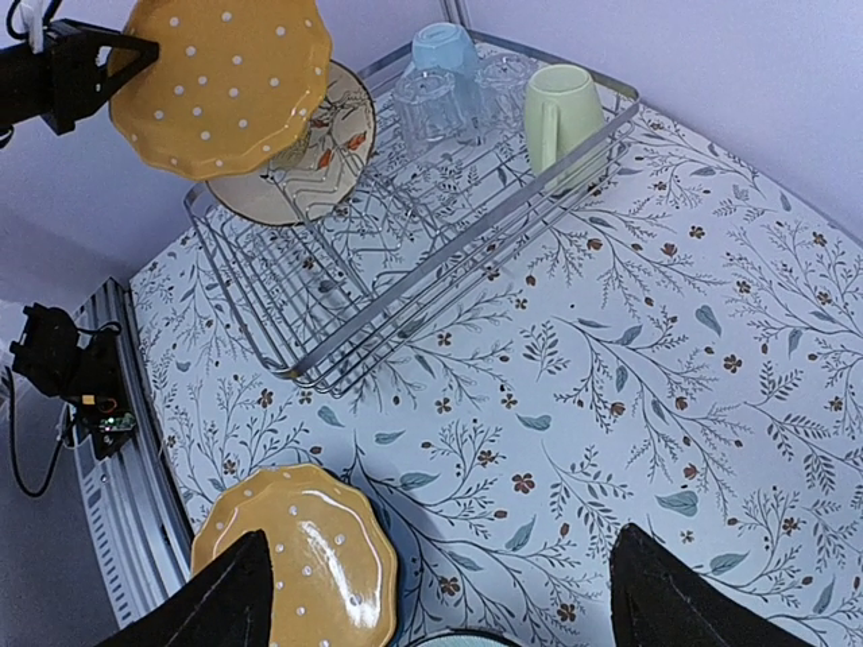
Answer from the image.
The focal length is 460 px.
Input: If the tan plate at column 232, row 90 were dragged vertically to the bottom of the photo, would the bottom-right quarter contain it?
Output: No.
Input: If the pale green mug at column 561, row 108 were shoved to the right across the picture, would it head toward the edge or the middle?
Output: The edge.
